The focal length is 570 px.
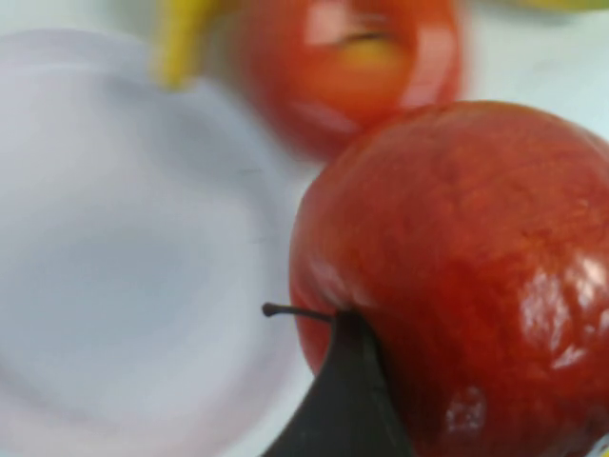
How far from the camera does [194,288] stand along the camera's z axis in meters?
0.253

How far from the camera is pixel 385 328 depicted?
0.325 feet

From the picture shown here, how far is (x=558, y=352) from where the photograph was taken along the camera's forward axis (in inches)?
3.40

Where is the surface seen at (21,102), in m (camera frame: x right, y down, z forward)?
(-0.120, -0.058, 0.249)

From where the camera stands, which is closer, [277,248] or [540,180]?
[540,180]

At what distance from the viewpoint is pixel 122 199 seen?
0.829ft

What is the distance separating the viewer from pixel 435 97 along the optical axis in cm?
18.0

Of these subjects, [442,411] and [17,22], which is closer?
[442,411]

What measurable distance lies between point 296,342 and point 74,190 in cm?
11.8

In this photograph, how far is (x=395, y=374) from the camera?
98 mm

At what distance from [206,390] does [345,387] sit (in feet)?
0.615

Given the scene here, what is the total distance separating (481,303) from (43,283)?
0.221 metres

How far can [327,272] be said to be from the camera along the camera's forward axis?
0.112 metres

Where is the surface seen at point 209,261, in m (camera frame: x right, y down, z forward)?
(-0.040, 0.011, 0.252)

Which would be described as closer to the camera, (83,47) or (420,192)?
(420,192)

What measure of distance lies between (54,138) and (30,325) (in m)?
0.084

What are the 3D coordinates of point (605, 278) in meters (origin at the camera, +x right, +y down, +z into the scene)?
(0.047, 0.007, 0.089)

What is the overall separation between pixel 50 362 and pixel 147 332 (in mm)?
46

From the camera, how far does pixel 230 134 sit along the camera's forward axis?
0.237 metres

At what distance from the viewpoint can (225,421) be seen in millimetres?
259

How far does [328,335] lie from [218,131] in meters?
0.148
